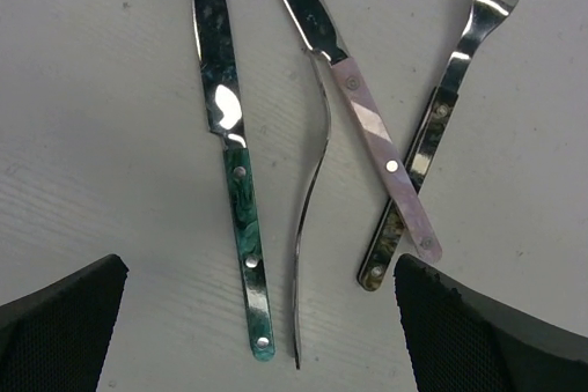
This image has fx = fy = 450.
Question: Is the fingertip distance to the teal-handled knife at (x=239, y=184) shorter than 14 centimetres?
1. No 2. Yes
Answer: 2

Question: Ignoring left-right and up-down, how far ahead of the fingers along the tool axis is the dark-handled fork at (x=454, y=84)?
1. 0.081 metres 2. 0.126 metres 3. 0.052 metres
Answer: 2

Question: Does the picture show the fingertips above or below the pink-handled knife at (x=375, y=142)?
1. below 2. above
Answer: 1

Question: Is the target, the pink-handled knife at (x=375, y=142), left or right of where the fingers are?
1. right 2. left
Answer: 1

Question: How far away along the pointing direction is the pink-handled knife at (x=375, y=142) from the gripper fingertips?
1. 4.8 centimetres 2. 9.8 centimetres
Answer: 2

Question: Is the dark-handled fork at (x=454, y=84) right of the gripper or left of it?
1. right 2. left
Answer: 1

